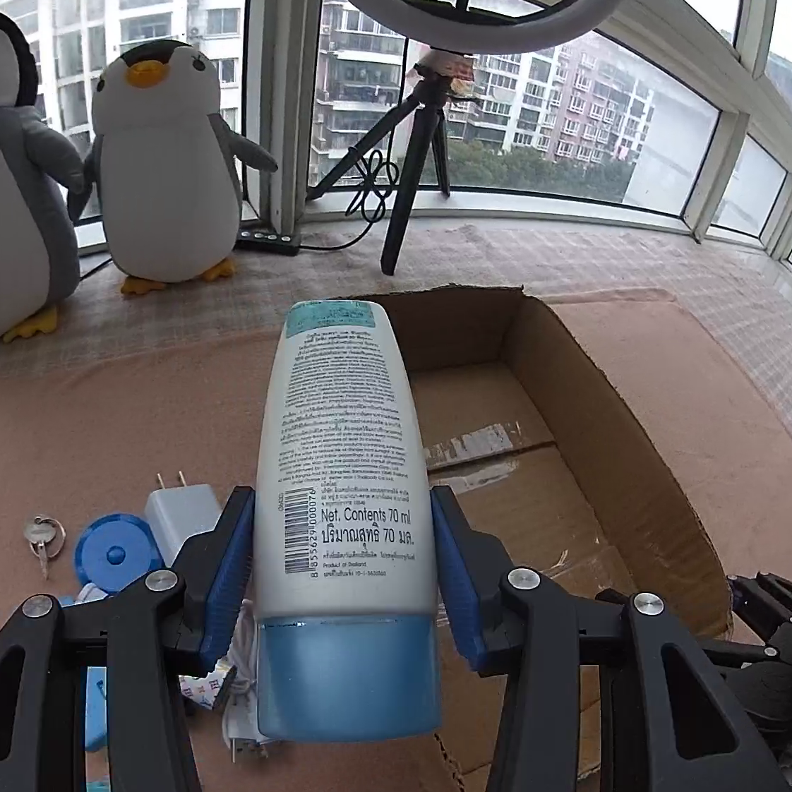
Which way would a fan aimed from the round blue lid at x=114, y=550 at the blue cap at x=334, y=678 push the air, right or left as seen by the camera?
right

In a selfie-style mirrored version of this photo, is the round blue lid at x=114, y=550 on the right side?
yes

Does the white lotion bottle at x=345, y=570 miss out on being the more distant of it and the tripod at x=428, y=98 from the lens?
yes

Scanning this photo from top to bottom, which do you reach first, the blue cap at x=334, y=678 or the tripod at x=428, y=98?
the tripod

